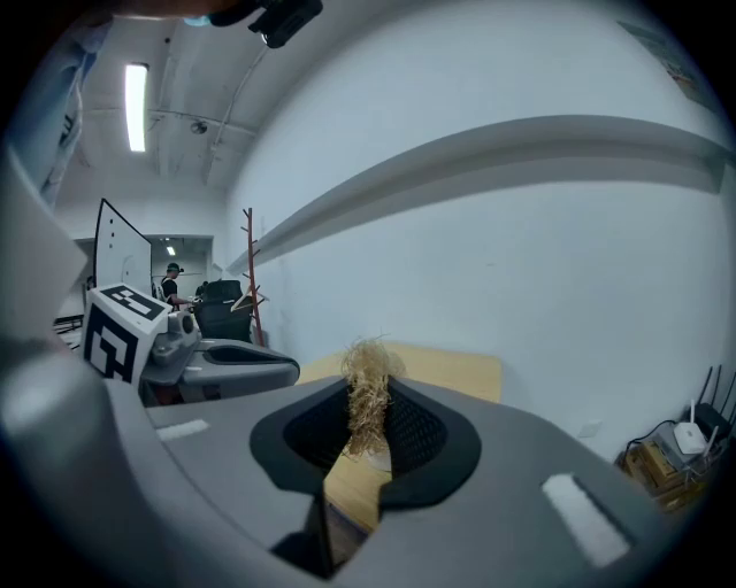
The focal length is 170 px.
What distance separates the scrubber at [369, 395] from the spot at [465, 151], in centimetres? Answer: 75 cm
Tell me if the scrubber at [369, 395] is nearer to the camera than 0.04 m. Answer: No
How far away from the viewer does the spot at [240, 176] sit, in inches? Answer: 74 in
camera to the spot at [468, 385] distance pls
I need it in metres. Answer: 0.41 m
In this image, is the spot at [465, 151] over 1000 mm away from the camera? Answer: No
